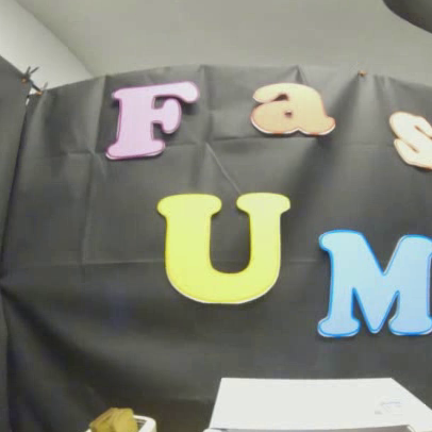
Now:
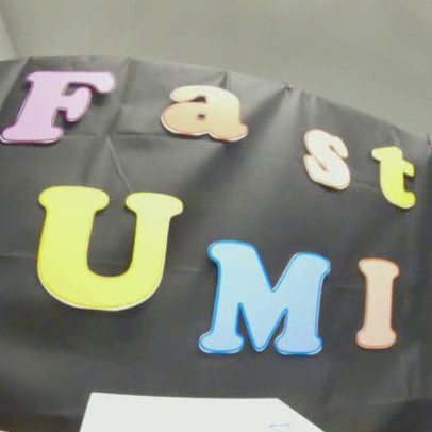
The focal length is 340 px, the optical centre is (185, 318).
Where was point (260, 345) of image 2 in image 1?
[375, 327]
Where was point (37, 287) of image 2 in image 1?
[168, 288]
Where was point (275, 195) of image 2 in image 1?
[373, 182]
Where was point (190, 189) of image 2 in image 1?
[294, 185]
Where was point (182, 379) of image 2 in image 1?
[305, 362]
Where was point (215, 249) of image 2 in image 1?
[325, 239]
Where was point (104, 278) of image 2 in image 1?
[228, 275]
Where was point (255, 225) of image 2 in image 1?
[360, 212]
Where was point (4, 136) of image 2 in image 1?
[110, 153]
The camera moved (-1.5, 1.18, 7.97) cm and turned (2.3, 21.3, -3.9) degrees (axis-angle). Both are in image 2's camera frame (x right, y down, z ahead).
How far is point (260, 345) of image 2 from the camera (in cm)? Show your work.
In image 1: (375, 327)
Lens distortion: too large to triangulate
Depth by eye: about 87.9 cm
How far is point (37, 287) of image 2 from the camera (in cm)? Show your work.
In image 1: (168, 288)
Lens distortion: too large to triangulate
Depth by eye: about 73.5 cm
